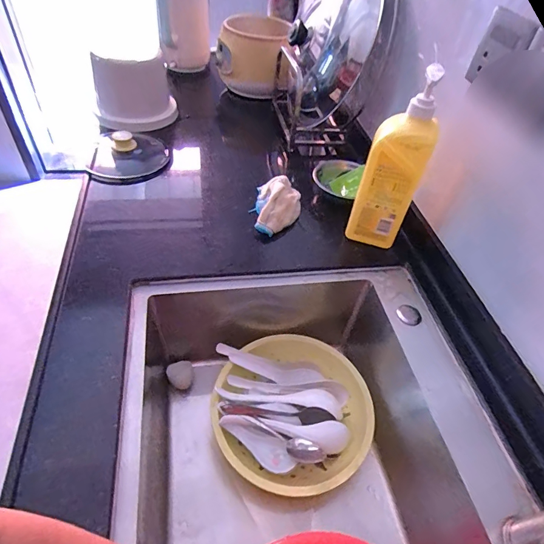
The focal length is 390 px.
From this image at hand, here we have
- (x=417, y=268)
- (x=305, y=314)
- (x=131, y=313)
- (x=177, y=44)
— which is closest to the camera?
(x=131, y=313)

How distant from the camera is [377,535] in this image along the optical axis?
1.840 ft

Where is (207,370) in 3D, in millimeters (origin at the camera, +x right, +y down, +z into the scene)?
(-117, 179, 704)

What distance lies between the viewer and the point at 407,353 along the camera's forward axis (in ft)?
1.827

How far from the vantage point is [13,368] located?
150.9cm

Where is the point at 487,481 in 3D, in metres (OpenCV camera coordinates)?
(0.249, 0.243, 0.447)

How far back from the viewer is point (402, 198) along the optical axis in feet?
1.959

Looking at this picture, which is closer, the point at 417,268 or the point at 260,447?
the point at 260,447

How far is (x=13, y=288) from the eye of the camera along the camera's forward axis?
1575mm

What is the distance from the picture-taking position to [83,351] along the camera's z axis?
1.629 ft

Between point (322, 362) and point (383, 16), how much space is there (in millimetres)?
631

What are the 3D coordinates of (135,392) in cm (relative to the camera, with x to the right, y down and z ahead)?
(-16.9, 14.9, 47.6)

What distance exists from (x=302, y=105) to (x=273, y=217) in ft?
1.057

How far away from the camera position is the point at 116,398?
0.461 meters

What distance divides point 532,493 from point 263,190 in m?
0.595

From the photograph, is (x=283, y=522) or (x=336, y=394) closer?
(x=283, y=522)

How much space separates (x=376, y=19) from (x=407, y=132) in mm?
309

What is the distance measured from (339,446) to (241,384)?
0.181 metres

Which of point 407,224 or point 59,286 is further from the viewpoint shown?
point 407,224

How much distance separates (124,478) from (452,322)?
19.29 inches

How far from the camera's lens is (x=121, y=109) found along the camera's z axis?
1.012 metres

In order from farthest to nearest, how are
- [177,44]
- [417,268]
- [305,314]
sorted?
[177,44]
[305,314]
[417,268]

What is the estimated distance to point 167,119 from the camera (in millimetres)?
904
